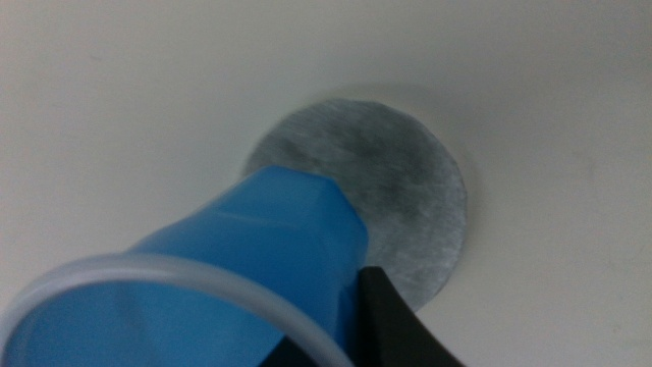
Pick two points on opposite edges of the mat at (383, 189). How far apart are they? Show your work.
Actual span: about 8.5 cm
Endpoints: (290, 115), (459, 250)
Apparent span = sqrt((459 - 290)^2 + (250 - 115)^2) = 216 px
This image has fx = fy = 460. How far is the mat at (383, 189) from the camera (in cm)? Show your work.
Depth = focal length * actual span / apparent span = 460 * 8.5 / 216 = 18.1 cm
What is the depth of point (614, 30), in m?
0.167
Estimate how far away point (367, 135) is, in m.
0.180
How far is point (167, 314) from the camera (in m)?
0.132
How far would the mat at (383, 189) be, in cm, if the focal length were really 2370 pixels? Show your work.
Depth = focal length * actual span / apparent span = 2370 * 8.5 / 216 = 93.3 cm
